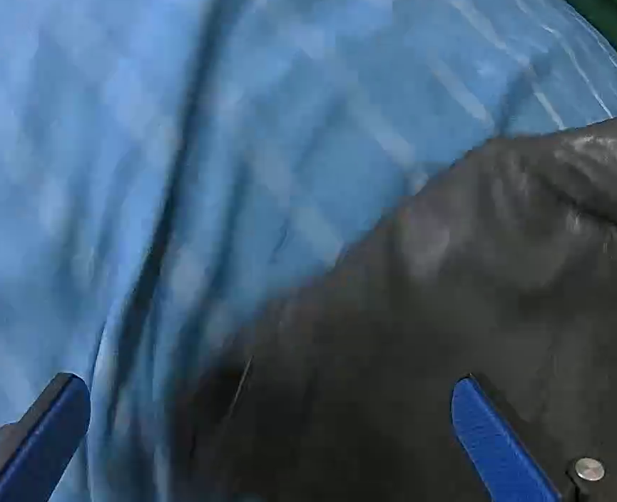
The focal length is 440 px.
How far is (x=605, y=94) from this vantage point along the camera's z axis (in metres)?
0.315

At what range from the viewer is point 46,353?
0.661 feet

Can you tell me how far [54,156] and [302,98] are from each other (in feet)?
0.509

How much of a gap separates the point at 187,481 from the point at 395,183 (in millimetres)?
205

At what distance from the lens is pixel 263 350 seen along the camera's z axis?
224 millimetres

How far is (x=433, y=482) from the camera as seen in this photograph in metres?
0.211

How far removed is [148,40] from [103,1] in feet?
0.197

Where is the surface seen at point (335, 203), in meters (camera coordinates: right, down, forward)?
(0.015, -0.027, 0.244)

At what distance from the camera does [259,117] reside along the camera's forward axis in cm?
24.5

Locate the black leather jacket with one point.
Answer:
[502, 325]

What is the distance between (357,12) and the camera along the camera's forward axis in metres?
0.280

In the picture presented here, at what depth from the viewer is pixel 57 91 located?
0.773ft

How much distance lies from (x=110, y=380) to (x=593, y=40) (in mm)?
489

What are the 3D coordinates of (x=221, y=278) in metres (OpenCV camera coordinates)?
(-0.046, 0.014, 0.228)

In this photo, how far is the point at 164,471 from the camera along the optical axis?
8.02 inches

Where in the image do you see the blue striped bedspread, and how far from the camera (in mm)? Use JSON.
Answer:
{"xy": [68, 133], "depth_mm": 232}
